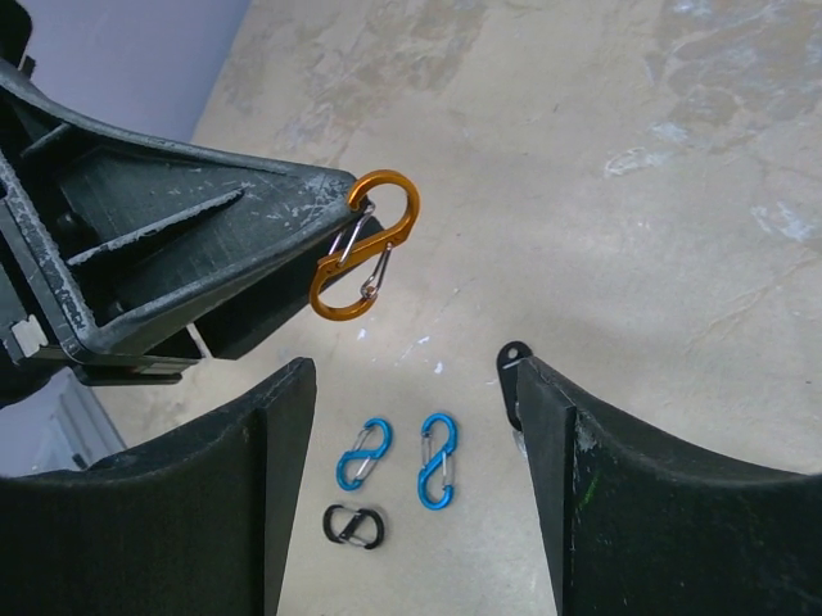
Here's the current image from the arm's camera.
Does the ray from the fingers go within 5 centimeters of the orange clip seen at (387, 240)? (Y/N) Y
